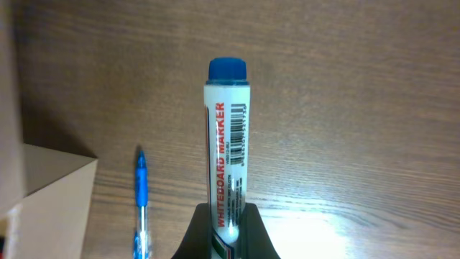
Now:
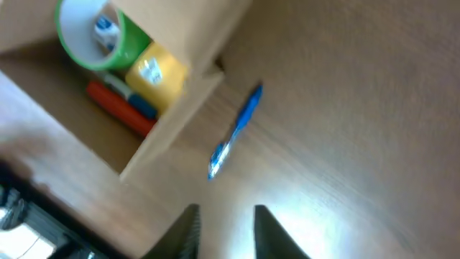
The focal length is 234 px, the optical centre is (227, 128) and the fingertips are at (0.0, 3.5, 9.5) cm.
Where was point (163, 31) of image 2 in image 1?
out of view
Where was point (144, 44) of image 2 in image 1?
out of view
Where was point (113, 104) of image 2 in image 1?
out of view
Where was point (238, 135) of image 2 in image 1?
[148, 214]
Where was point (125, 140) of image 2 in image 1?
out of view
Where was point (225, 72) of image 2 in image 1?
[98, 158]
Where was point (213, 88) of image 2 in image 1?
[93, 180]
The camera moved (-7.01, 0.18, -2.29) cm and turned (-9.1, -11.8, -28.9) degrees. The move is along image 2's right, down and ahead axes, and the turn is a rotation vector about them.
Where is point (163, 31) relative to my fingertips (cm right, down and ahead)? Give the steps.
In image 1: out of view, so can't triangulate
Depth ≈ 18.0 cm
Right of the camera = (x − centre x) × depth ÷ focal length = (163 − 227) × 18.0 ÷ 234 = -4.9 cm
Down from the camera = (y − centre y) × depth ÷ focal length = (31 − 128) × 18.0 ÷ 234 = -7.5 cm
Offset = (right, down, depth) − fingertips = (-4.9, -7.5, 18.0) − (0.0, 3.5, 9.5) = (-4.9, -11.0, 8.5) cm
Is that point where the fingertips would close? no
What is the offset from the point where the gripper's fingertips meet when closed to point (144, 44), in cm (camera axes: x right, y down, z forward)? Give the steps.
In image 1: out of view, so can't triangulate
Depth ≈ 27.7 cm
Right of the camera = (x − centre x) × depth ÷ focal length = (144 − 227) × 27.7 ÷ 234 = -9.8 cm
Down from the camera = (y − centre y) × depth ÷ focal length = (44 − 128) × 27.7 ÷ 234 = -9.9 cm
Offset = (right, down, depth) − fingertips = (-9.8, -9.9, 27.7) − (0.0, 3.5, 9.5) = (-9.8, -13.4, 18.2) cm
Is that point where the fingertips would close? no
